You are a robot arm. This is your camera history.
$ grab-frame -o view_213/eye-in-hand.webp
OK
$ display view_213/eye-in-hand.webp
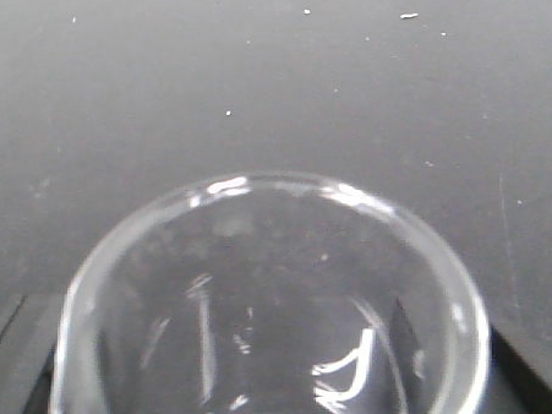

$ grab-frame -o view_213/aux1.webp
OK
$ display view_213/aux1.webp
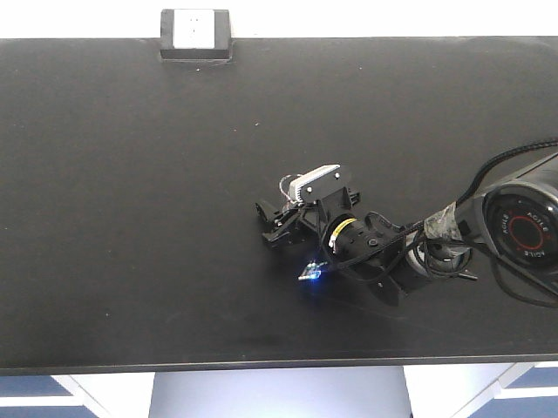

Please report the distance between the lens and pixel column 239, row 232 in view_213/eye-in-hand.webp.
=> Roughly 108 millimeters
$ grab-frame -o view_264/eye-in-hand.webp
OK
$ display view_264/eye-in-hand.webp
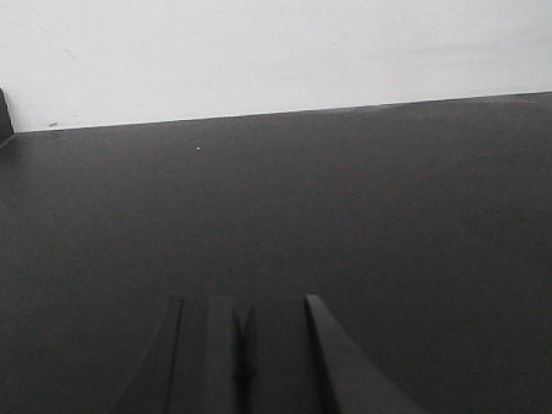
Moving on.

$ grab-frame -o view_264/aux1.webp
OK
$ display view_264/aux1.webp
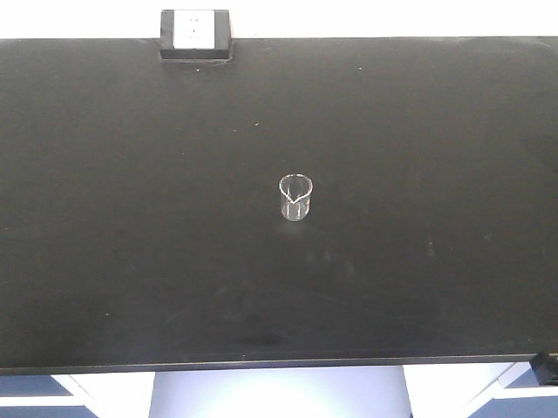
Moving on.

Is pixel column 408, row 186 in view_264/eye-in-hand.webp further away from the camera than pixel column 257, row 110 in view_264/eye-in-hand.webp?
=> No
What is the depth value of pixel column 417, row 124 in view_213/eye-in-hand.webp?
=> Roughly 223 millimeters
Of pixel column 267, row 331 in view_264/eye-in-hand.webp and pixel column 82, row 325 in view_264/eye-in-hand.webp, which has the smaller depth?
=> Pixel column 267, row 331 in view_264/eye-in-hand.webp
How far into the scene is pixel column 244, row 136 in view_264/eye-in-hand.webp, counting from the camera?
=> Roughly 781 millimeters
